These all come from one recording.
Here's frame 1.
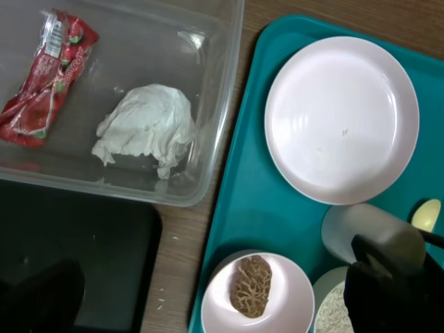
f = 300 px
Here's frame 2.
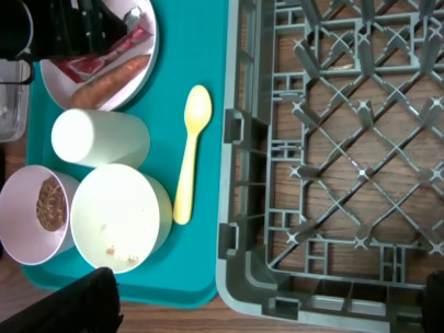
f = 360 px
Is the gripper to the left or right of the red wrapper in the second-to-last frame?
right
